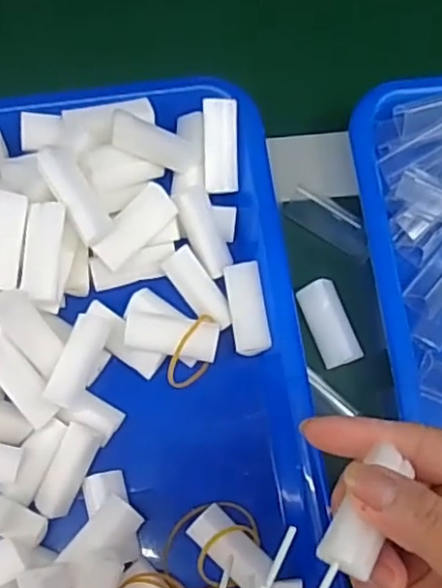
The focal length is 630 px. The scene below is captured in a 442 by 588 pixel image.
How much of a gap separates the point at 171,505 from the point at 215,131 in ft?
0.641

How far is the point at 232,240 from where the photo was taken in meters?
0.351

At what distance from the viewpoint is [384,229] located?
342 millimetres

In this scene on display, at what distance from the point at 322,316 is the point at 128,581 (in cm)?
16.7

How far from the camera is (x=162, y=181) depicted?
35.6 cm

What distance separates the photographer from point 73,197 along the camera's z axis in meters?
0.305

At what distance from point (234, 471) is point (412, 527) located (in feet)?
0.459

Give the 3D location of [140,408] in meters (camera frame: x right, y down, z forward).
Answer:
(-0.042, 0.061, 0.324)

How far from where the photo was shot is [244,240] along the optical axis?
13.83 inches

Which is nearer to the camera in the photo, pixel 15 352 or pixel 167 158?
pixel 15 352

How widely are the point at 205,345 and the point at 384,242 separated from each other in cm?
10.7

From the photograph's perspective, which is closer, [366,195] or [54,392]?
[54,392]

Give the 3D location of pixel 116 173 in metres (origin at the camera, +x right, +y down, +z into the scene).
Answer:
(-0.052, -0.058, 0.329)

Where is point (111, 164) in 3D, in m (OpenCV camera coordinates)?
(-0.054, -0.061, 0.326)

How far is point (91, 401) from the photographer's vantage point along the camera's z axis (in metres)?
0.307

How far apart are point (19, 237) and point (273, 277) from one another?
12.4 centimetres

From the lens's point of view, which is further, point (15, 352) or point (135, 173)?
point (135, 173)

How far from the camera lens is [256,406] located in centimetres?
32.8

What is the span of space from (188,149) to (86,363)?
0.128 metres

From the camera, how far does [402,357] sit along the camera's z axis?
31.8cm

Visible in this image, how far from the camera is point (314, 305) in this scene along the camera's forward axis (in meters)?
0.341
